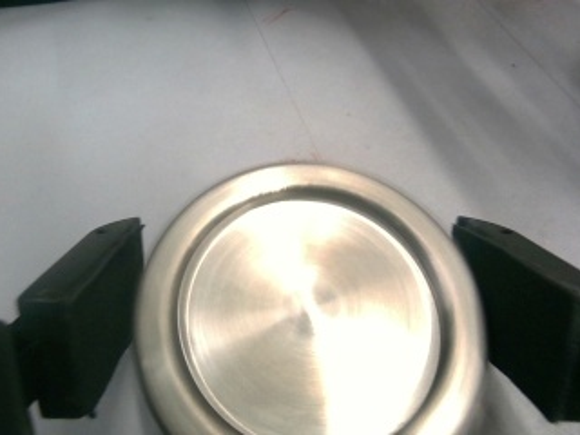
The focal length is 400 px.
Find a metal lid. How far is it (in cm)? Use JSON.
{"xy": [310, 328], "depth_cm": 7.1}
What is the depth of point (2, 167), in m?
0.125
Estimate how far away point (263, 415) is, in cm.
6.3
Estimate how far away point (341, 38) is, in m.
0.152
